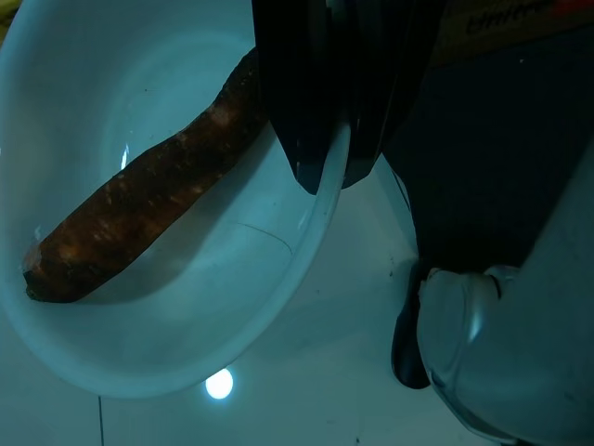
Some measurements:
Input: Give me the depth of the white bowl at pixel (x=111, y=352).
Output: about 4.9 inches
Input: Which one is closer to the lens, the spot at pixel (x=68, y=116) or the spot at pixel (x=43, y=341), in this image?
Output: the spot at pixel (x=43, y=341)
Input: Estimate depth: the spot at pixel (x=176, y=106).
Output: about 6.1 inches
Input: Compute the depth of the spot at pixel (x=64, y=320) in camera coordinates.
Output: about 5.3 inches
Input: how far away is the spot at pixel (x=9, y=239) from the camera in this shot
Output: about 5.7 inches
Input: Say the depth of the spot at pixel (x=91, y=81).
Output: about 6.2 inches
Input: Compute the depth of the spot at pixel (x=179, y=265) in camera coordinates.
Output: about 5.8 inches
